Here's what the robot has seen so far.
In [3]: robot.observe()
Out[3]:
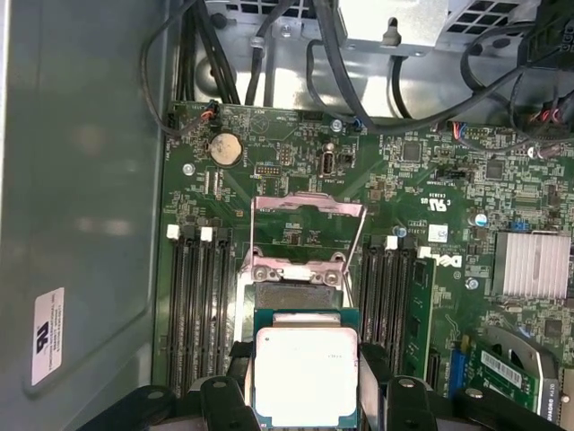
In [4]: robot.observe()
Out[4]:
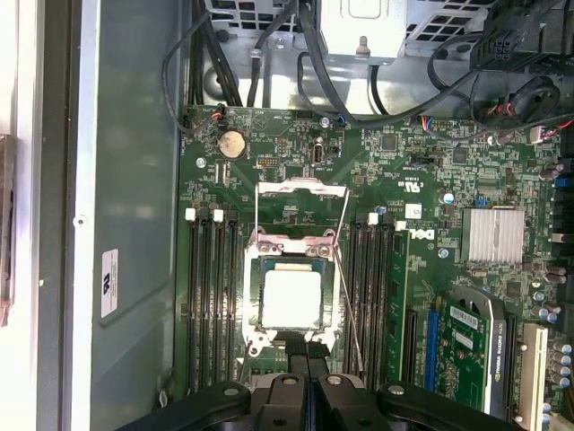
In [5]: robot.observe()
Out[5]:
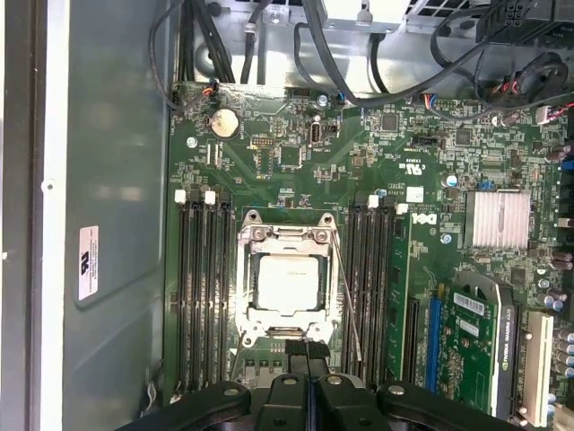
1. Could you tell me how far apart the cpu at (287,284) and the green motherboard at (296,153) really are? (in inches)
3.8
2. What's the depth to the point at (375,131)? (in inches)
10.6
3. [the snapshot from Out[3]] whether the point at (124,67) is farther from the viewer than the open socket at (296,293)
nope
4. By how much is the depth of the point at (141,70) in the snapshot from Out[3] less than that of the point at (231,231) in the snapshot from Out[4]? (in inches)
3.4
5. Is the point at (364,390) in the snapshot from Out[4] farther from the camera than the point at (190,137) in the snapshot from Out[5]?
nope
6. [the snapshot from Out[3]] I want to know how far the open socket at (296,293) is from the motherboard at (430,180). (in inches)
4.7
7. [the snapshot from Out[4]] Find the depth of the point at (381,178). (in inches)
11.1
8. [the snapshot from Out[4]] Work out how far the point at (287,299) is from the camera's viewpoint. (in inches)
10.8
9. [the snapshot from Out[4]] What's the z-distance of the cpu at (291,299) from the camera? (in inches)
10.8
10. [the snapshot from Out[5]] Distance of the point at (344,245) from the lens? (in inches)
10.7
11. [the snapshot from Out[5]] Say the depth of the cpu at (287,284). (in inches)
10.3
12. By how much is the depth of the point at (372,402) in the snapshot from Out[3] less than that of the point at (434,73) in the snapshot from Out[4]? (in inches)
6.0
